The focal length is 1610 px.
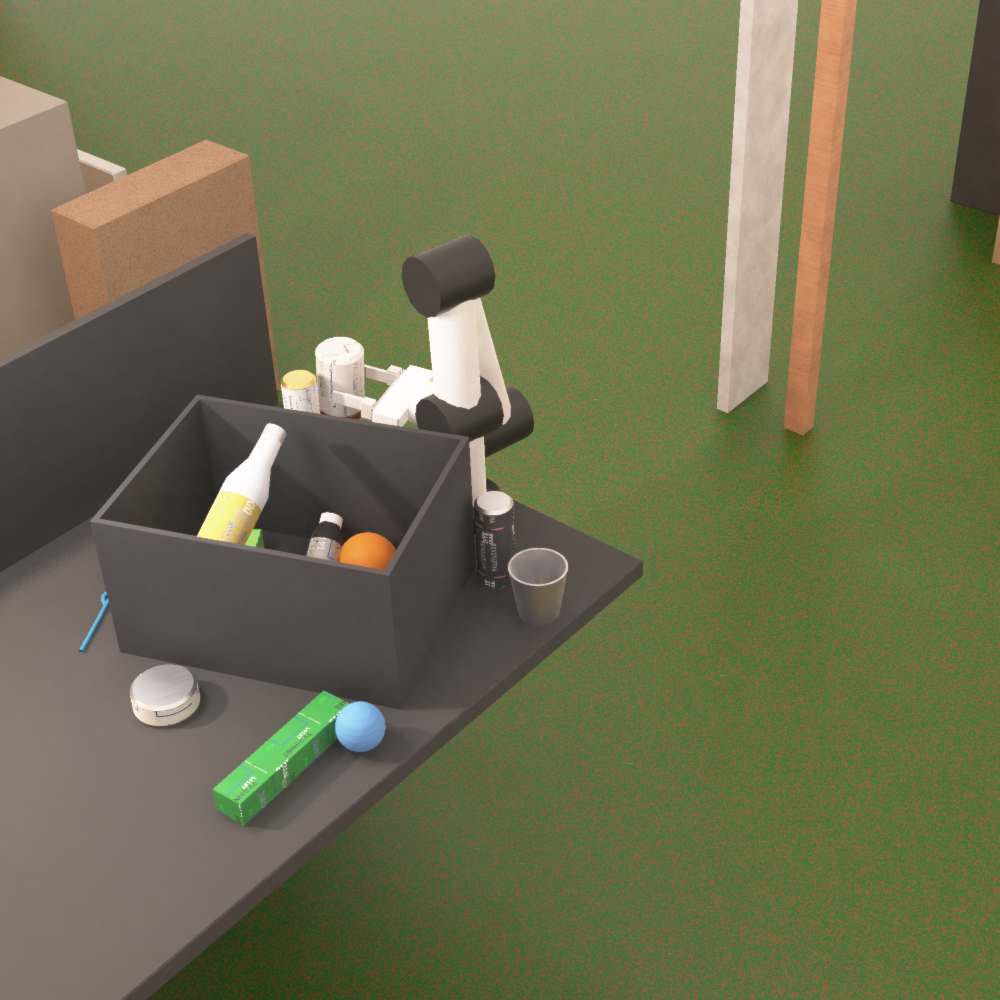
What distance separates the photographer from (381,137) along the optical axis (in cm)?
504.2

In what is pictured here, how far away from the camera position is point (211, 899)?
1.81 m

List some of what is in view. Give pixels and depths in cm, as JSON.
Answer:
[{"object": "box", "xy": [279, 760], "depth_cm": 192.4}, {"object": "cup", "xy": [538, 584], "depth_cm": 210.6}]

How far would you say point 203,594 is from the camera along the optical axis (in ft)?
6.65

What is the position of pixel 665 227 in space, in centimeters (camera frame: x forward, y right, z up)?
(449.8, 46.2, 76.1)

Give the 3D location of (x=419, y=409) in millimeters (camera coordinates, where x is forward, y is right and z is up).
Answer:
(2248, -112, 126)

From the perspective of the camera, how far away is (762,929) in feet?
8.42

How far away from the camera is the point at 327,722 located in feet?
6.47

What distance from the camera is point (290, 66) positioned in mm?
5536

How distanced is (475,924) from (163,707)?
0.81m

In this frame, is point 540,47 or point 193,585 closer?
point 193,585

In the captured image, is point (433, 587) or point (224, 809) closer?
point (224, 809)

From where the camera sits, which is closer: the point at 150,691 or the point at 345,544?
the point at 150,691

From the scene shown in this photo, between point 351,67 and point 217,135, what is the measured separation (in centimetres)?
65.6

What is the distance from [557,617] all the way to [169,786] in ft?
1.84

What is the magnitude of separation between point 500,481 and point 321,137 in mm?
1941

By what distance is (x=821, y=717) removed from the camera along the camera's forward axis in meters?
2.94

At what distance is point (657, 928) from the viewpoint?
2.57 m
